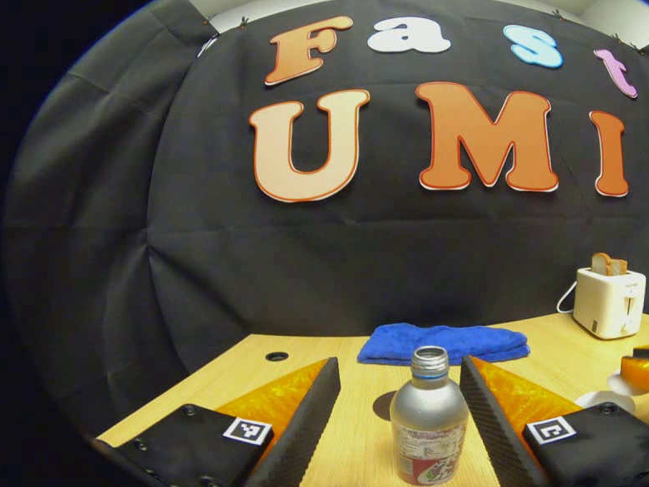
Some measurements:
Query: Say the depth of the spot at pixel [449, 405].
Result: 5.3 inches.
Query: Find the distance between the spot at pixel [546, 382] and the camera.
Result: 9.9 inches.
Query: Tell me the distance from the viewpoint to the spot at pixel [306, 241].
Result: 23.5 inches.
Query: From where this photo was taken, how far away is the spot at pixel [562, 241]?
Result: 19.1 inches.
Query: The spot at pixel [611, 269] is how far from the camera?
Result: 13.1 inches.
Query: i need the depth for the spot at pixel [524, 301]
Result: 20.6 inches.
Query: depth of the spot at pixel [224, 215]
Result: 24.9 inches.
